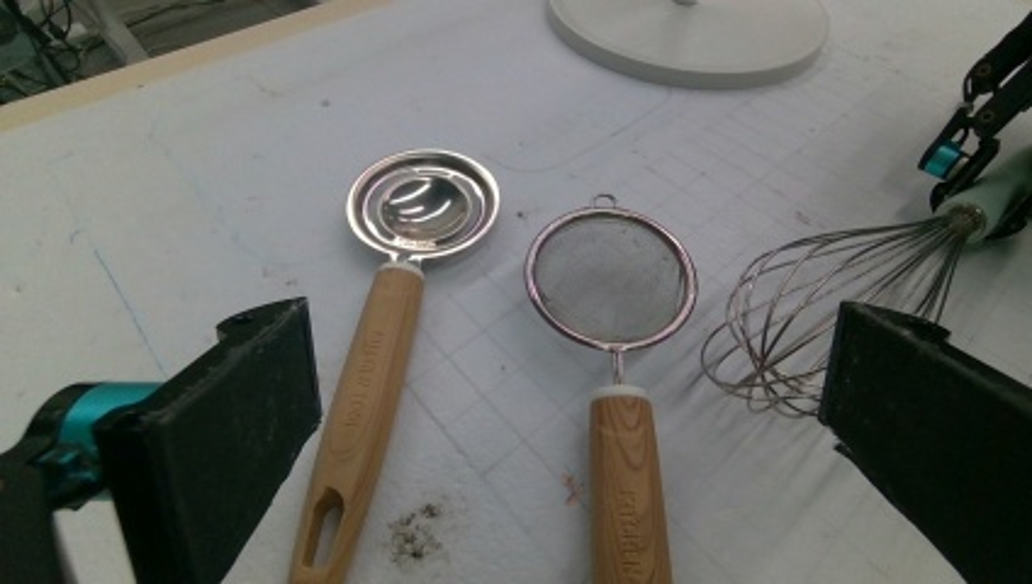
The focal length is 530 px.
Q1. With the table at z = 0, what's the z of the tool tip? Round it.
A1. 10 centimetres

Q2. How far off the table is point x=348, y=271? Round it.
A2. 0 centimetres

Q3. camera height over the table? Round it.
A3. 19 centimetres

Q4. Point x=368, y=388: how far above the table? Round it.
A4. 2 centimetres

